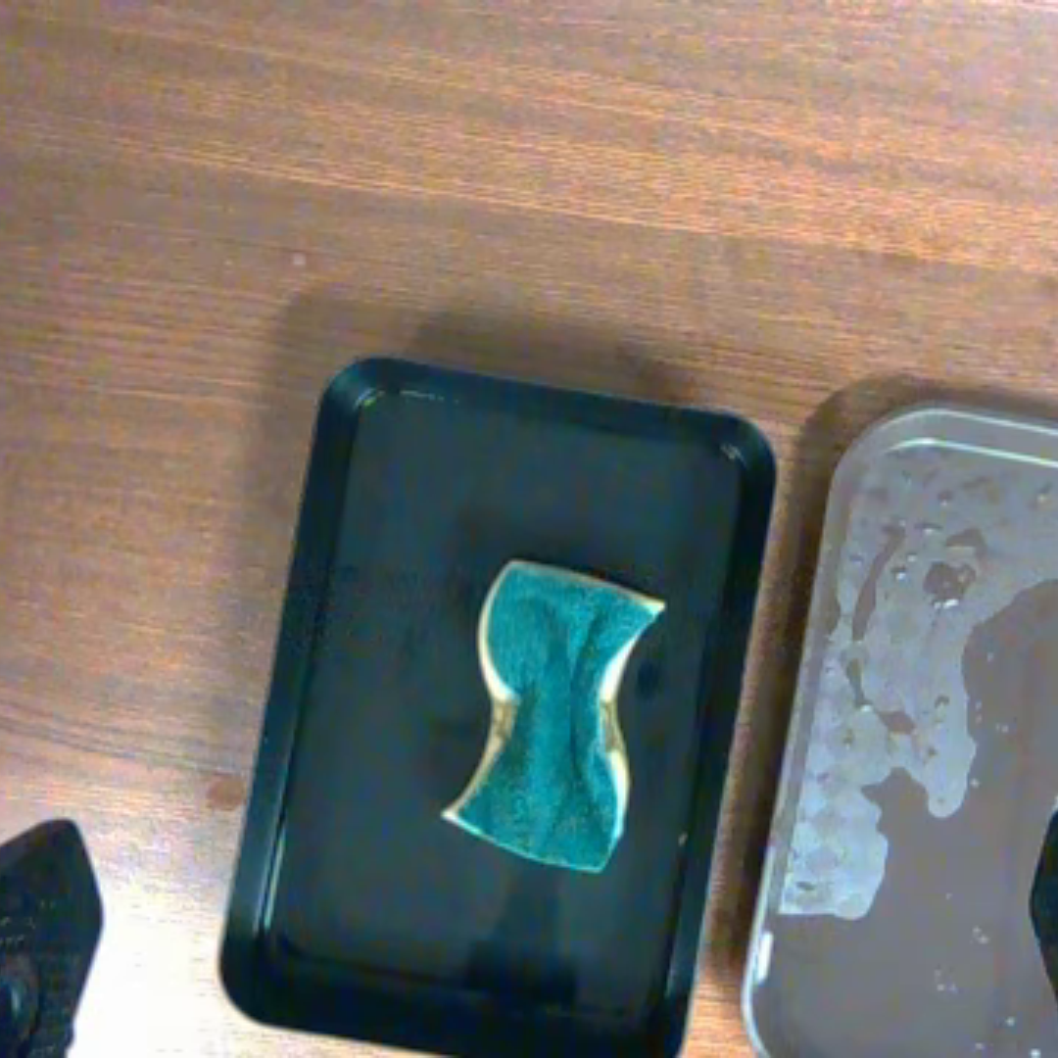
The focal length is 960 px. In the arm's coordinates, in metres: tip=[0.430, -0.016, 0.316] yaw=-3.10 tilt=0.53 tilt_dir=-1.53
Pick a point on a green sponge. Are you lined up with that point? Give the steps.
Green sponge: pixel (562, 715)
Where the gripper would land: (571, 668)
Gap right in the image ≈ -0.004 m
Gap up in the image ≈ -0.019 m
Image right, in the arm's axes = (cos(yaw), sin(yaw)) = (cos(-3.10), sin(-3.10)) = (-0.999, -0.042)
Image up, in the arm's axes = (-sin(yaw), cos(yaw)) = (0.042, -0.999)
Move = gap right * image right + gap up * image up = -0.004 * (-0.999, -0.042) + (-0.019) * (0.042, -0.999) = (0.003, 0.019) m
New position = tip + move = (0.430, -0.016) + (0.003, 0.019) = (0.433, 0.003) m
Length of the move = sqrt(0.003^2 + 0.019^2) = 0.019 m
Lined up (within 0.02 m)? 0.019 < 0.02, so yes
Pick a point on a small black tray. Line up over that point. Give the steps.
Small black tray: pixel (368, 592)
Where the gripper would land: (571, 668)
Gap right in the image ≈ -0.091 m
Gap up in the image ≈ 0.031 m
Image right, in the arm's axes = (cos(yaw), sin(yaw)) = (cos(-3.10), sin(-3.10)) = (-0.999, -0.042)
Image up, in the arm's axes = (-sin(yaw), cos(yaw)) = (0.042, -0.999)
Move = gap right * image right + gap up * image up = -0.091 * (-0.999, -0.042) + 0.031 * (0.042, -0.999) = (0.092, -0.027) m
New position = tip + move = (0.430, -0.016) + (0.092, -0.027) = (0.522, -0.043) m
Length of the move = sqrt(0.092^2 + (-0.027)^2) = 0.096 m
Lined up before the move (within 0.02 m)? 0.096 >= 0.02, so no
